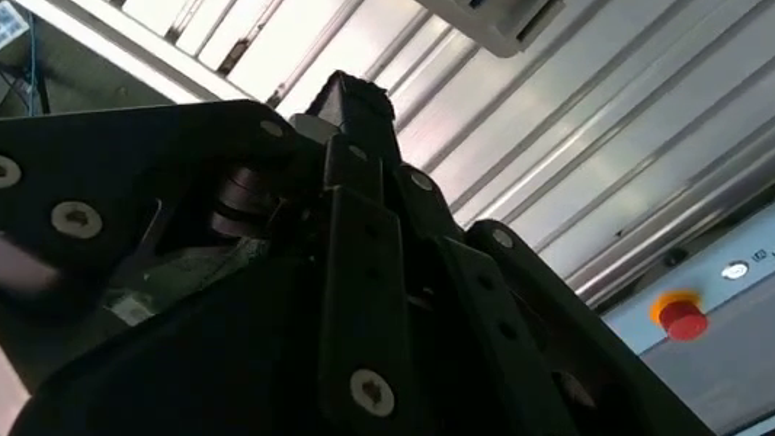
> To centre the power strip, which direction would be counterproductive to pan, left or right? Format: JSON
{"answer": "right"}
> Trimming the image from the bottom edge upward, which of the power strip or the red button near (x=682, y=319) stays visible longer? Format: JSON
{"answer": "the power strip"}
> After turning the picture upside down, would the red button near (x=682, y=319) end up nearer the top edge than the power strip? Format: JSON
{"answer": "yes"}
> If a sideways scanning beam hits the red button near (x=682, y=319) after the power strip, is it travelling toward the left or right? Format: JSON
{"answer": "right"}
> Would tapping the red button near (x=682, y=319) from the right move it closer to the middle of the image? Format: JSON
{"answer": "yes"}
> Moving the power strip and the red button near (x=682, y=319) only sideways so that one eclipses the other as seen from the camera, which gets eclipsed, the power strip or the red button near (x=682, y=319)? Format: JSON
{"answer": "the power strip"}
